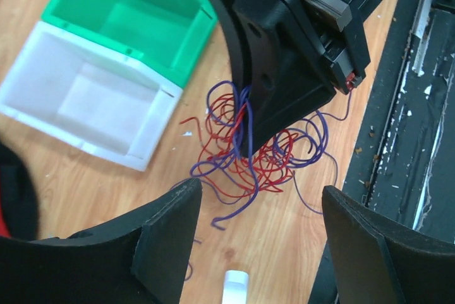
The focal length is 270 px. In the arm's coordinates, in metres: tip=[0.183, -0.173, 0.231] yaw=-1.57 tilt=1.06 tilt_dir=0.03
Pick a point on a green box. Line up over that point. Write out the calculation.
Green box: at (157, 31)
Spot straight below the gripper: (272, 198)
Error right in the image ≈ -0.174 m
Error up in the image ≈ 0.243 m
Image right, in the arm's axes = (cos(yaw), sin(yaw)) = (cos(-1.57), sin(-1.57)) = (0.001, -1.000)
Image up, in the arm's axes = (-sin(yaw), cos(yaw)) = (1.000, 0.001)
Move = error right × image right + error up × image up = -0.174 × (0.001, -1.000) + 0.243 × (1.000, 0.001) = (0.243, 0.174) m
New position = tip + move = (0.183, -0.173) + (0.243, 0.174) = (0.426, 0.001) m
Length of the move = √(0.243² + 0.174²) = 0.299 m
Already lined up (within 0.02 m)? 0.299 ≥ 0.02, so no
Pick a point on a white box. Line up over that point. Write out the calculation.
White box: at (79, 91)
Spot straight below the gripper: (272, 198)
Error right in the image ≈ -0.284 m
Error up in the image ≈ 0.150 m
Image right, in the arm's axes = (cos(yaw), sin(yaw)) = (cos(-1.57), sin(-1.57)) = (0.001, -1.000)
Image up, in the arm's axes = (-sin(yaw), cos(yaw)) = (1.000, 0.001)
Move = error right × image right + error up × image up = -0.284 × (0.001, -1.000) + 0.150 × (1.000, 0.001) = (0.150, 0.284) m
New position = tip + move = (0.183, -0.173) + (0.150, 0.284) = (0.333, 0.111) m
Length of the move = √(0.150² + 0.284²) = 0.321 m
Already lined up (within 0.02 m)? 0.321 ≥ 0.02, so no
